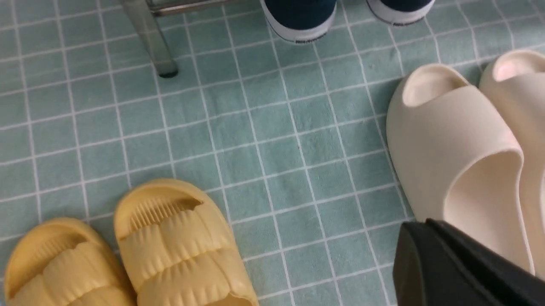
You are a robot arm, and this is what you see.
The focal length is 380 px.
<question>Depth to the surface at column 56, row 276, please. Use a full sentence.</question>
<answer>Along the camera's viewing axis, the surface at column 56, row 276 is 13.7 inches out.</answer>
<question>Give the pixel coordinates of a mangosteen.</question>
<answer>I don't see the mangosteen anywhere in the frame.</answer>
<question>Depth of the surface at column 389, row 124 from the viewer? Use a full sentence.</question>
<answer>The estimated depth of the surface at column 389, row 124 from the camera is 16.9 inches.</answer>
